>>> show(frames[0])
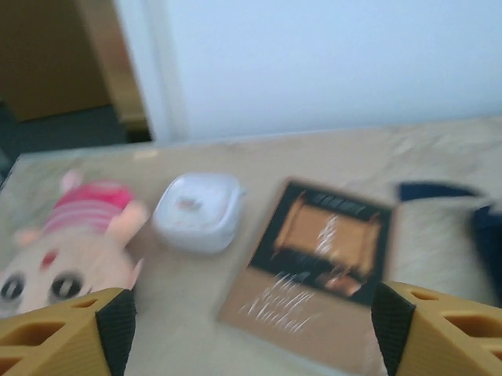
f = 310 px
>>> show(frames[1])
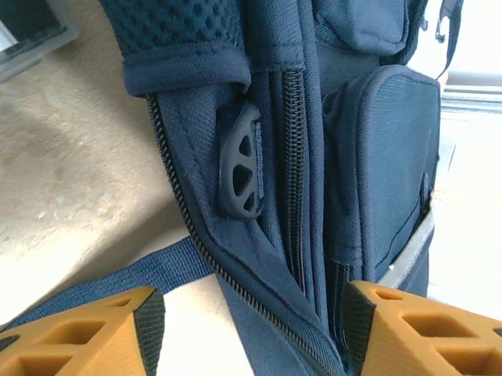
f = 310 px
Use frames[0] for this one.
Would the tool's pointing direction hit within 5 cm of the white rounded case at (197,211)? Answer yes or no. No
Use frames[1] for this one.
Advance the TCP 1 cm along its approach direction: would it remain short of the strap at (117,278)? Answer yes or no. Yes
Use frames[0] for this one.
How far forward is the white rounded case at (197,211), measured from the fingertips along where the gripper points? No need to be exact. 23 cm along the approach axis.
